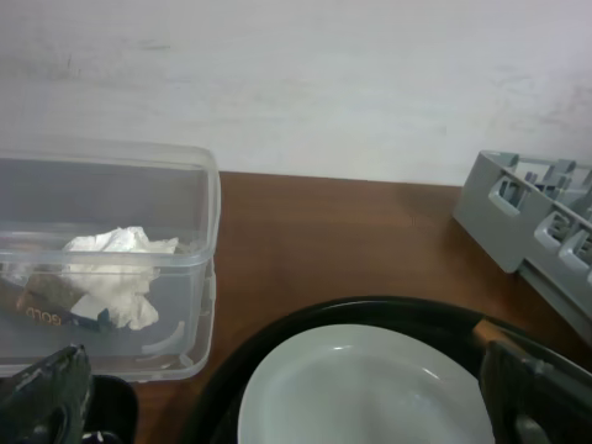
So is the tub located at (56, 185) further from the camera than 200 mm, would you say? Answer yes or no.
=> Yes.
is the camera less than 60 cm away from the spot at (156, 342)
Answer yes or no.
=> Yes.
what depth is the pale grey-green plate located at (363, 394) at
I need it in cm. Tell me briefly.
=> The pale grey-green plate located at (363, 394) sits 29.8 cm from the camera.
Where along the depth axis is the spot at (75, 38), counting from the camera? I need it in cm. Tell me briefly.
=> From the viewpoint of this photo, the spot at (75, 38) is 50.2 cm away.
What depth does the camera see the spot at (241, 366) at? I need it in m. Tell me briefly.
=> The camera sees the spot at (241, 366) at a depth of 0.289 m.
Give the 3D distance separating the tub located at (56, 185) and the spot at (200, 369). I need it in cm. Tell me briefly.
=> The Euclidean distance from the tub located at (56, 185) to the spot at (200, 369) measures 23.7 cm.
